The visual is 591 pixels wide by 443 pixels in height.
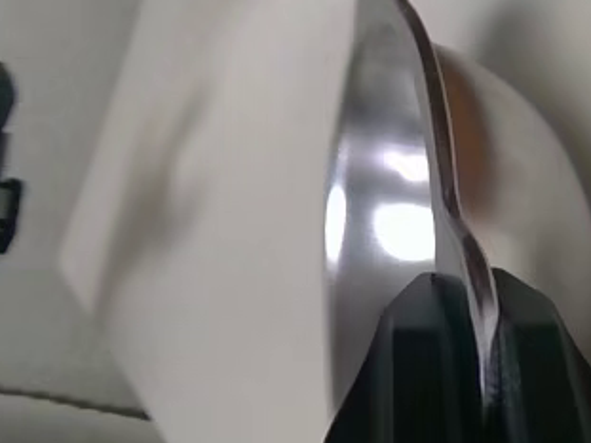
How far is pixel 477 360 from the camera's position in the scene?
0.265 feet

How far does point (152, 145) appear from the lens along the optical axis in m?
0.636

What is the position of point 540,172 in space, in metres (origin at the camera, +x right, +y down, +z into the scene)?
(0.048, -0.010, 0.142)

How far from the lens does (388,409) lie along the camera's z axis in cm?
7.5

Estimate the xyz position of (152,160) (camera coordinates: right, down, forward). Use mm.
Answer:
(-111, -48, 620)

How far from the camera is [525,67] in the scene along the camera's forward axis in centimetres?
23.0

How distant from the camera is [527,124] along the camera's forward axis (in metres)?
0.146

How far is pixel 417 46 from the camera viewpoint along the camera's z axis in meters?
0.128

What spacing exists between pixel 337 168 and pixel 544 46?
75mm

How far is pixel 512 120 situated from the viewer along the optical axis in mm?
145

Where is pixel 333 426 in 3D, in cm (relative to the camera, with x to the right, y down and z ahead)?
(0.4, 2.1, 7.6)

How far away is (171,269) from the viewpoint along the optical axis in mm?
498

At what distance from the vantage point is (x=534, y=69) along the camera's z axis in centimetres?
22.6

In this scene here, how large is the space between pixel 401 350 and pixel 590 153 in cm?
14.0
